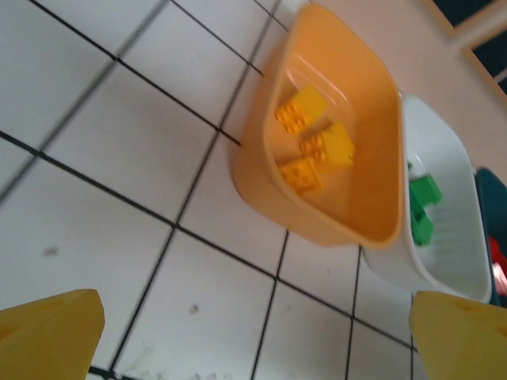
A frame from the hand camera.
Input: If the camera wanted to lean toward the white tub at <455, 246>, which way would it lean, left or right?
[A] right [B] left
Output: [A]
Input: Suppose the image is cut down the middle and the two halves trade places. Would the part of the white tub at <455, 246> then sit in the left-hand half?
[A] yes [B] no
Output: [A]
